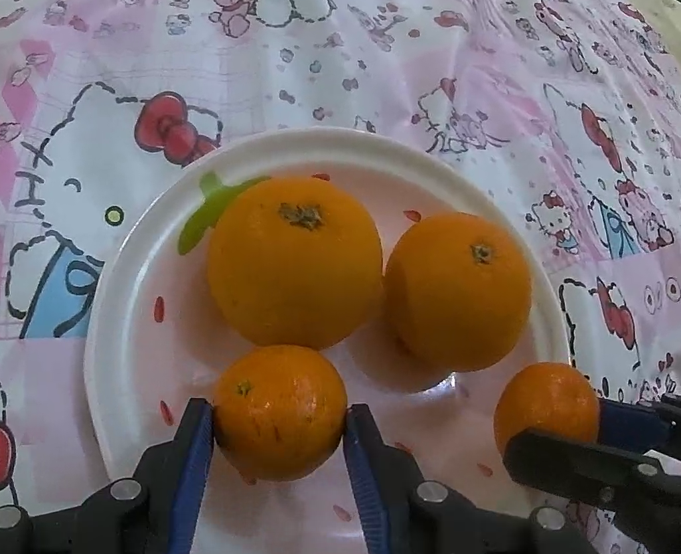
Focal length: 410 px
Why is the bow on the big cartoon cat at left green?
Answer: It's red, not green.
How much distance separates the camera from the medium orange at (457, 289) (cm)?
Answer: 13.8 cm.
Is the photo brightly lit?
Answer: No, the lighting is rather dim, with a small bright reflection on the plate.
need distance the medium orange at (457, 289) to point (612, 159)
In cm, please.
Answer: 24.5 cm.
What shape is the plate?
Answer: Round.
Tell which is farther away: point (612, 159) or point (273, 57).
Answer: Point (612, 159).
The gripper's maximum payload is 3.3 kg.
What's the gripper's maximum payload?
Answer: 3.3 kg.
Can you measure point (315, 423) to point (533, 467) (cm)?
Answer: 7.3 cm.
